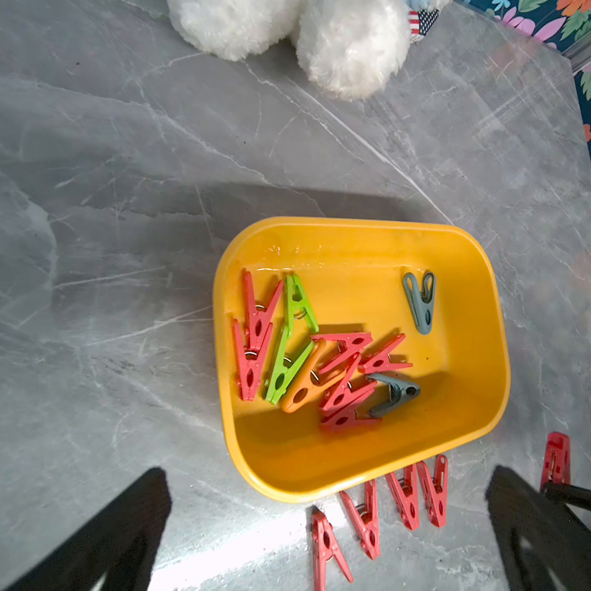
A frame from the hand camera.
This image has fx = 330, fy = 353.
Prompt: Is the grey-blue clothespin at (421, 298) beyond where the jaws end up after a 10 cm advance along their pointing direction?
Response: yes

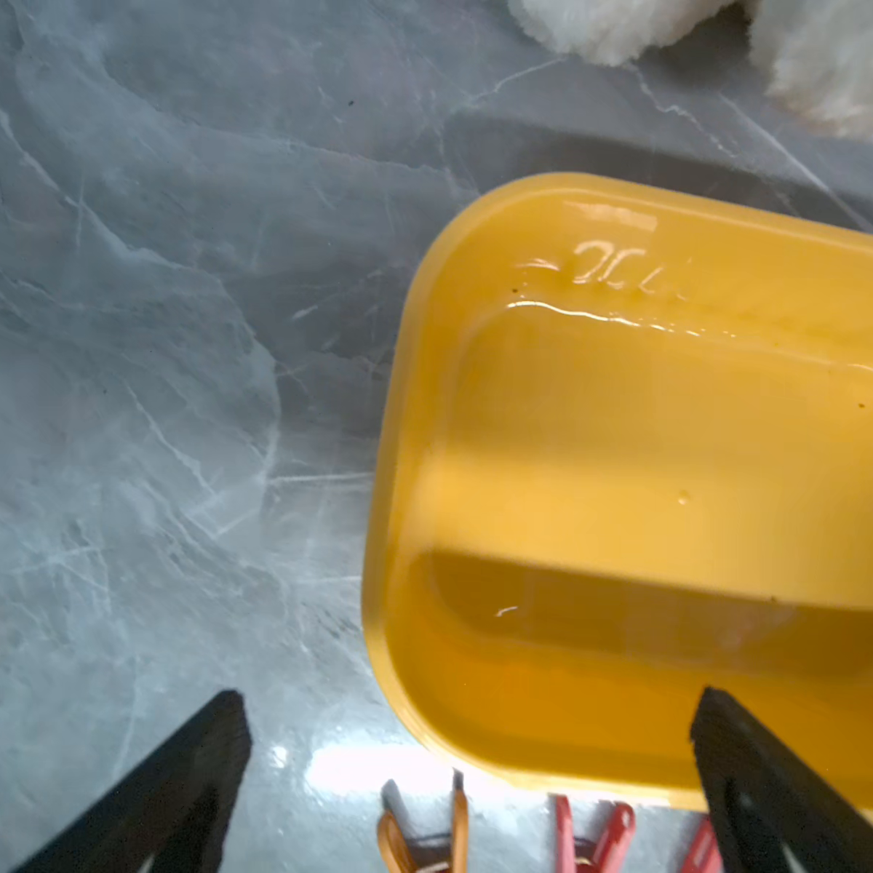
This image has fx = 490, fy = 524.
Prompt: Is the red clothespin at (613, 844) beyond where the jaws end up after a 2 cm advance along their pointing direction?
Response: yes

